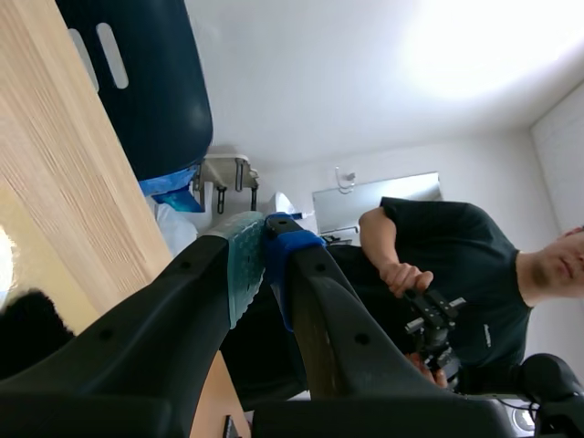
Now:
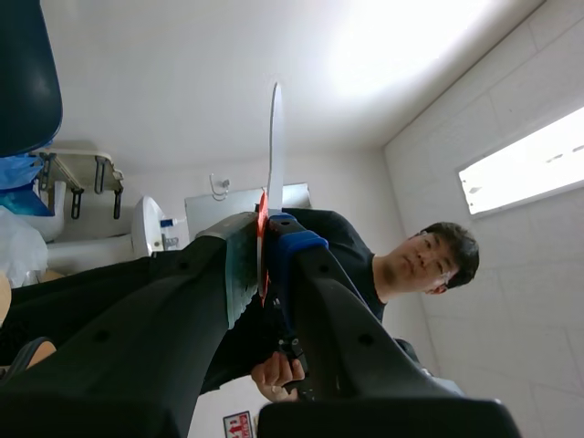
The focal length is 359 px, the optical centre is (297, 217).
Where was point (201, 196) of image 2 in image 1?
[327, 190]
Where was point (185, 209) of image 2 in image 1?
[313, 203]
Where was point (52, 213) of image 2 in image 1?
[203, 210]
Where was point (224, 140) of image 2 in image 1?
[349, 135]
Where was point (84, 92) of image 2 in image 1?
[225, 103]
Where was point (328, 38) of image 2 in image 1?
[459, 15]
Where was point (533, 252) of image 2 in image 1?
out of view
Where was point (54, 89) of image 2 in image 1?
[206, 112]
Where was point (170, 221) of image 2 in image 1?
[299, 214]
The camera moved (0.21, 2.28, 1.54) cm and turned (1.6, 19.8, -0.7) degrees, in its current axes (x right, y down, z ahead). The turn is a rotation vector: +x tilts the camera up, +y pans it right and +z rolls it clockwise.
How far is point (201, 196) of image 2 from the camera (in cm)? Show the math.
Match in image 1: (327, 190)
Lens distortion: small
With the camera's turn undone = (327, 190) rotated by (-1.6, -19.8, 0.7) degrees = (201, 199)
Parallax in y = 199 − 196 = 3 px, too small to triangulate
Depth ≈ 271.9 cm
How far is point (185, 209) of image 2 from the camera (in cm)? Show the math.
Match in image 1: (313, 203)
Lens distortion: small
With the camera's turn undone = (313, 203) rotated by (-1.6, -19.8, 0.7) degrees = (186, 212)
Parallax in y = 212 − 209 = 3 px, too small to triangulate
Depth ≈ 266.4 cm
